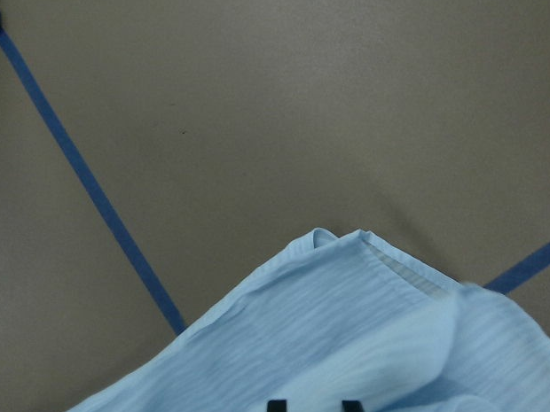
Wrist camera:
distance camera point 103,106 -> About 282 mm.
Of the two, point 212,57 and point 443,113, which is closest to the camera? -> Point 443,113.
Point 219,180 closer than point 527,387? -> No.
Say the depth of point 354,260. -> About 234 mm.
Range to point 124,369? -> About 261 mm.
